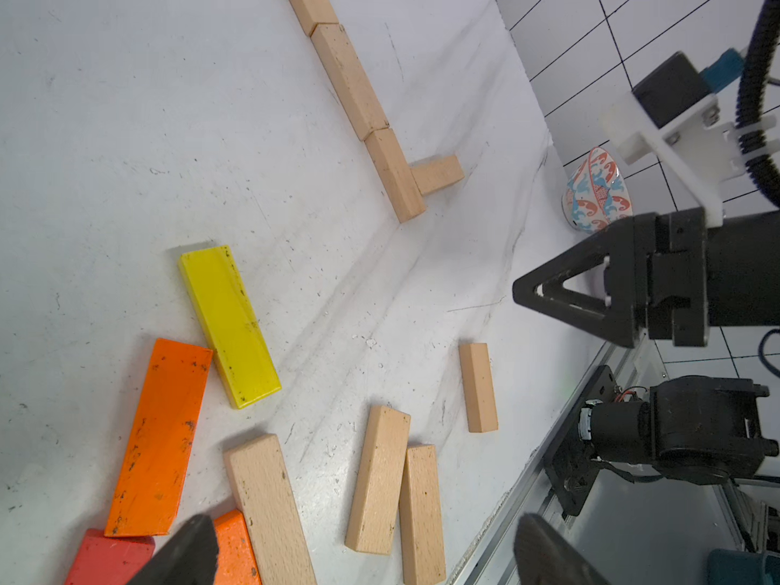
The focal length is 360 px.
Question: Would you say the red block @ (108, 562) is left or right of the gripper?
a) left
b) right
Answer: a

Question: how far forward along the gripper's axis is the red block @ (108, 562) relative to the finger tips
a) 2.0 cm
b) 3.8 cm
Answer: b

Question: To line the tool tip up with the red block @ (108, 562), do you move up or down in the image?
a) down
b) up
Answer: a

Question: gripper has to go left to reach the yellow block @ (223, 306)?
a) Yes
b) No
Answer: a

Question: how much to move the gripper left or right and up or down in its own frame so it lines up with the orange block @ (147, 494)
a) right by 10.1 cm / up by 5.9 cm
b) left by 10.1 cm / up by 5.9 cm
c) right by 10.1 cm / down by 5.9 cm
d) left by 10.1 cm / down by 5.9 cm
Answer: d

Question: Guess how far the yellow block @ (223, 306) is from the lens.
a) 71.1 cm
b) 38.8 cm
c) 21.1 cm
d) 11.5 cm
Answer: c

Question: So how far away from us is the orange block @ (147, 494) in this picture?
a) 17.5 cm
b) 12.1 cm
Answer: a

